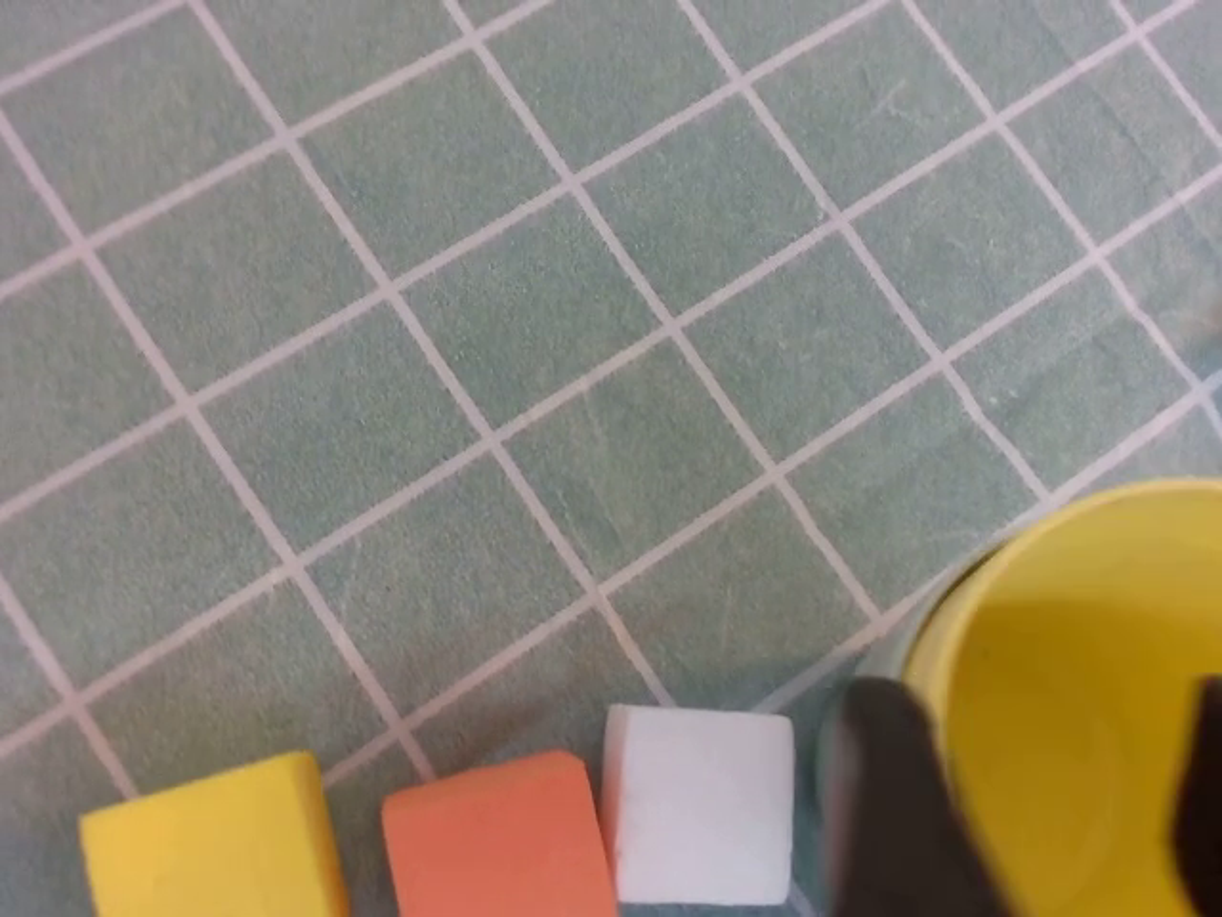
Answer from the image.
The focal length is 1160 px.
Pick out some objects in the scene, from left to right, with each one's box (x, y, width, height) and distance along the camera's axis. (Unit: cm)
- yellow cube: [80, 753, 268, 164]; 19.7 cm
- orange cube: [382, 753, 235, 164]; 20.4 cm
- white cube: [601, 705, 193, 201]; 21.7 cm
- yellow cup: [901, 481, 321, 436]; 24.3 cm

